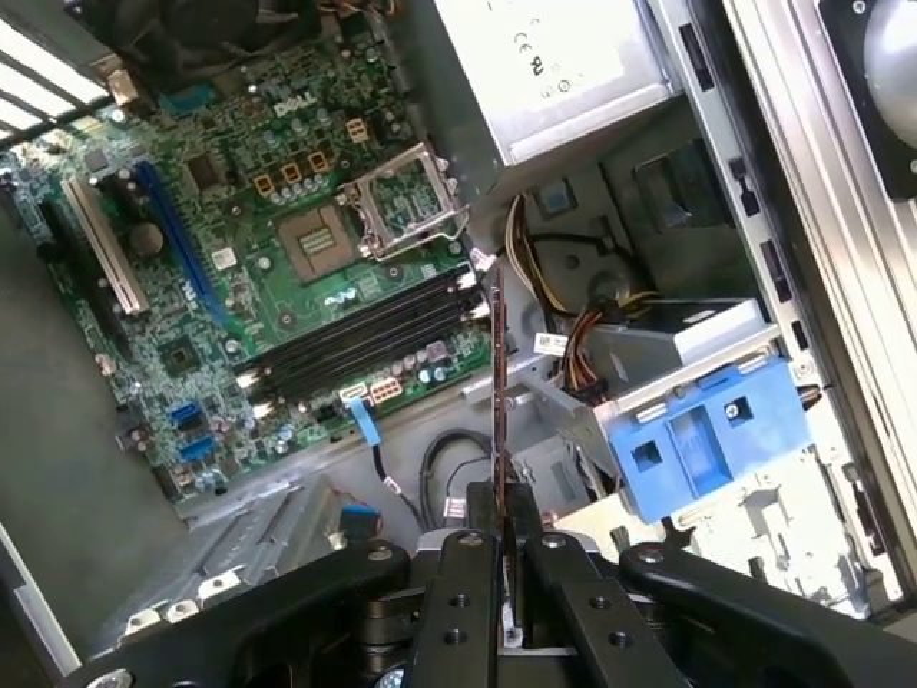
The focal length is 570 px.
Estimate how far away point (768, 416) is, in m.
0.24
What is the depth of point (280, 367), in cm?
36.2
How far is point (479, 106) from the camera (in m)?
0.23
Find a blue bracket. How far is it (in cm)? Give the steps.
Pixel: (702, 446)
Edge pixels: (622, 476), (796, 395)
Apparent size = √((796 − 622)² + (476 − 395)²) = 192 px
Physical size ≈ 8.2 cm
Depth = focal length × physical size ÷ apparent size = 570 × 8.2 ÷ 192 = 24.3 cm
